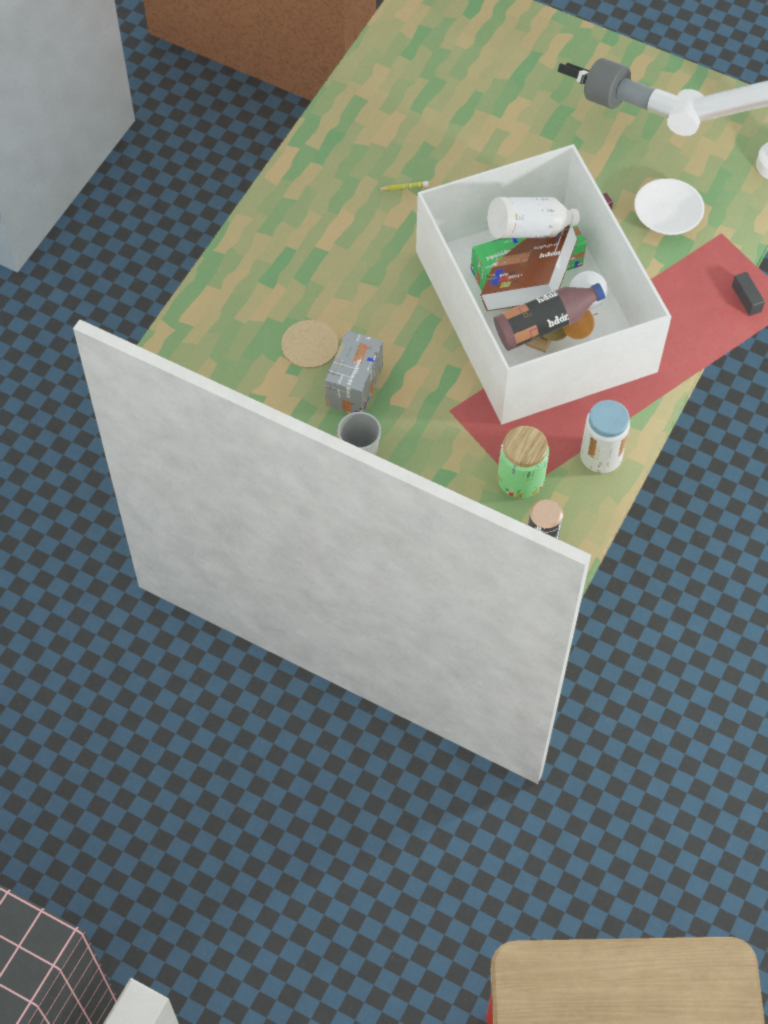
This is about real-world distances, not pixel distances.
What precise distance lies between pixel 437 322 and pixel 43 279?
1.31 meters

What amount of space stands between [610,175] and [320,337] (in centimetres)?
65.6

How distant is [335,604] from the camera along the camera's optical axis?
3.42m

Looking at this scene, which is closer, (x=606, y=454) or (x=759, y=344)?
(x=606, y=454)

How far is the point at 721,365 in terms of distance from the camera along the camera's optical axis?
4135 millimetres

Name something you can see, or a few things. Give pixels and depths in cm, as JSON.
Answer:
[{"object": "bowl", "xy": [669, 206], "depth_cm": 341.6}, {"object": "coaster", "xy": [309, 344], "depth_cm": 326.4}]

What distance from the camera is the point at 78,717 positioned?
3.72m

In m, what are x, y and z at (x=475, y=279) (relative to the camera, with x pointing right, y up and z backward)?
(0.166, 0.423, -3.332)

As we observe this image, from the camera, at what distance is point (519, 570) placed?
293.9cm

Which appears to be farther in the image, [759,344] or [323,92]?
[759,344]

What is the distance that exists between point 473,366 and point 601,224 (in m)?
0.34

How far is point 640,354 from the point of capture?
3166 mm

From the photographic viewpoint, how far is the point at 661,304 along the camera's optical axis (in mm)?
3106

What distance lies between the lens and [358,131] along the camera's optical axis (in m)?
3.50

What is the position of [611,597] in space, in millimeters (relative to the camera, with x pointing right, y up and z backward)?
(478, -180, -3853)

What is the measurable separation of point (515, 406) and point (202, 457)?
54.9cm

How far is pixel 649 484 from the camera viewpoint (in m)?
3.98

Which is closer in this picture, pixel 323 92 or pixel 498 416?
pixel 498 416
